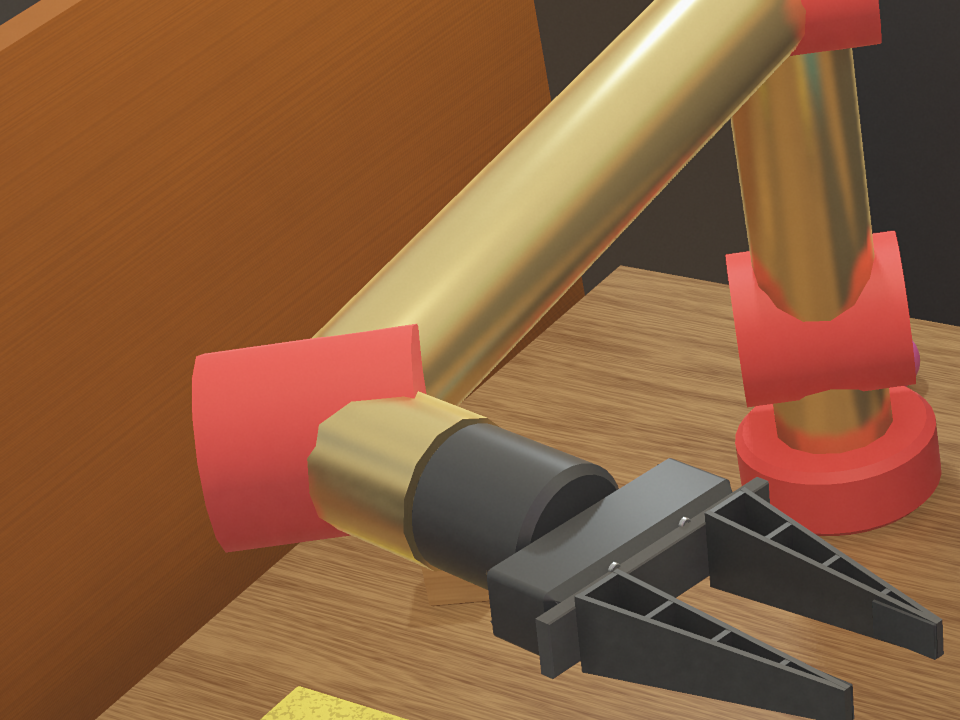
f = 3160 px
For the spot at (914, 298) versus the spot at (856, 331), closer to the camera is the spot at (856, 331).
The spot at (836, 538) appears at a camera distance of 1.46 m.
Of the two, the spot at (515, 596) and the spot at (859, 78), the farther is the spot at (859, 78).
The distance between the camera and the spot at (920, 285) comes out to 1.88 m.
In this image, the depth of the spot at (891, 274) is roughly 1.42 m.
